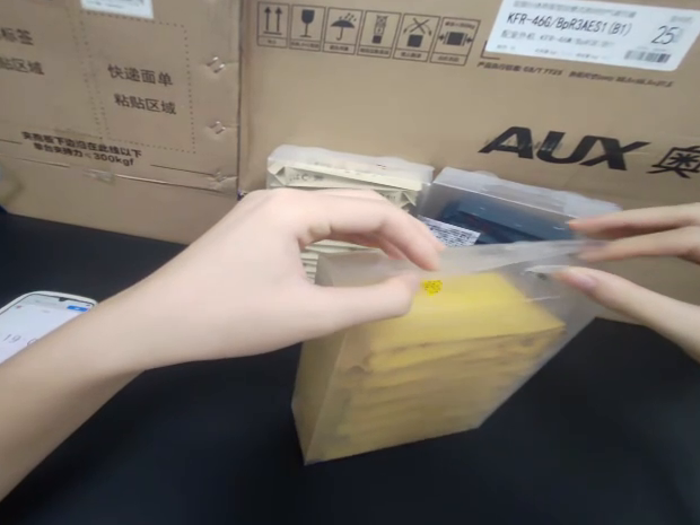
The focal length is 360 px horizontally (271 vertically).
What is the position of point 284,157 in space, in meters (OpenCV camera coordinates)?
(-0.060, -0.129, 0.313)

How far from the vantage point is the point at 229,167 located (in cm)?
37.7

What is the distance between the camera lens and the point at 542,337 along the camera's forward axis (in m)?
0.208

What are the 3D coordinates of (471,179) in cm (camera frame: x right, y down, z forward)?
(10.6, -9.7, 31.2)

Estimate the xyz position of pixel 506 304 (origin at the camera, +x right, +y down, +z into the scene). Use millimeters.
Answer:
(74, 25, 181)

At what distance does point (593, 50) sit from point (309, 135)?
24.5cm

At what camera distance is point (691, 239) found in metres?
0.158

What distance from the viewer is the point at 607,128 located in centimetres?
30.6

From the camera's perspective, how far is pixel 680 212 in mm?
172

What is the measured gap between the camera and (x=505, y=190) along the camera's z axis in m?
0.301

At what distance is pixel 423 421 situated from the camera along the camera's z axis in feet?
0.864

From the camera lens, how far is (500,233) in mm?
323

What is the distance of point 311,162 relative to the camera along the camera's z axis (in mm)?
317
